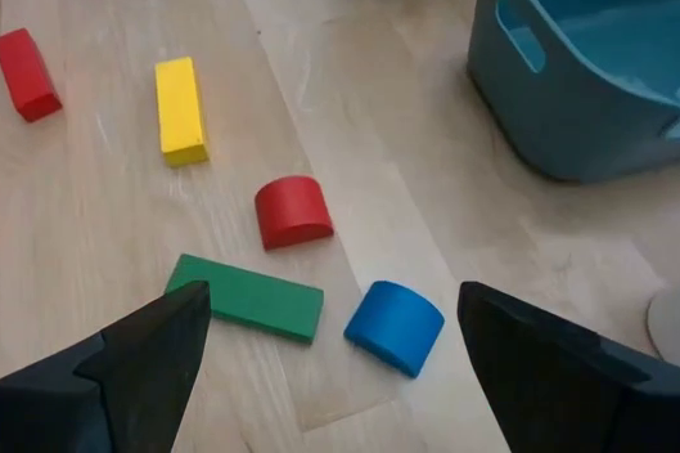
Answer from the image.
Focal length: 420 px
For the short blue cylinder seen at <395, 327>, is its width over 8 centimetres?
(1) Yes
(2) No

(2) No

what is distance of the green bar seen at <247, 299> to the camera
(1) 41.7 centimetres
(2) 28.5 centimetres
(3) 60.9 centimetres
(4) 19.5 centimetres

(4) 19.5 centimetres

